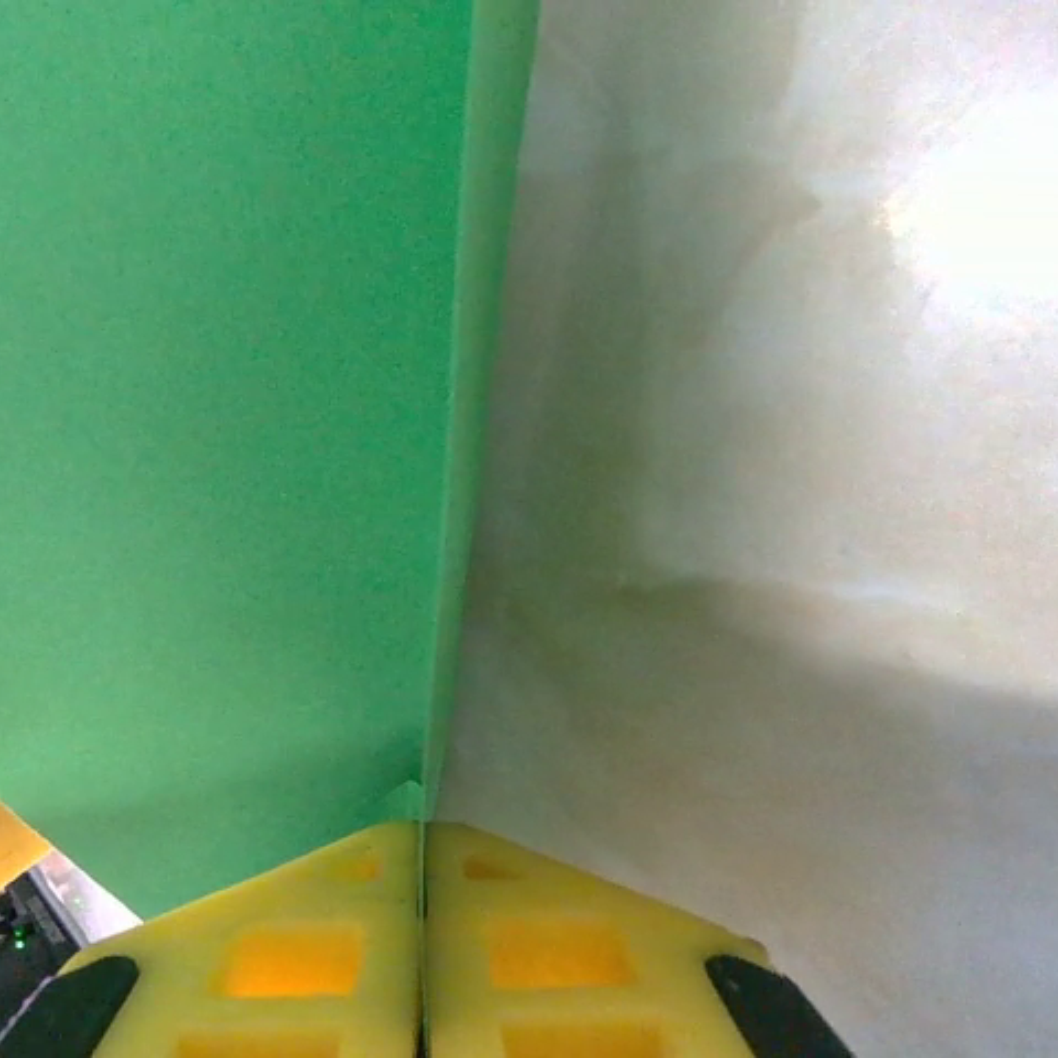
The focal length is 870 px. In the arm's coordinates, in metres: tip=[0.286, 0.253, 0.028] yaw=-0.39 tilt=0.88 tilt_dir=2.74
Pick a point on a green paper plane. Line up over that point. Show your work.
Green paper plane: pixel (111, 397)
Spot straight below the gripper: (541, 791)
Offset right in the picture ≈ -0.025 m
Offset up in the picture ≈ 0.050 m
Picture right, in the arm's axes = (cos(yaw), sin(yaw)) = (cos(-0.39), sin(-0.39)) = (0.925, -0.380)
Picture up, in the arm's axes = (-sin(yaw), cos(yaw)) = (0.380, 0.925)
Move = offset right * picture right + offset up * picture up = -0.025 * (0.925, -0.380) + 0.050 * (0.380, 0.925) = (-0.004, 0.056) m
Target = tip + move = (0.286, 0.253) + (-0.004, 0.056) = (0.282, 0.309) m
Length of the move = sqrt((-0.004)^2 + 0.056^2) = 0.056 m
Lined up before the move (within 0.02 m)? 0.056 >= 0.02, so no
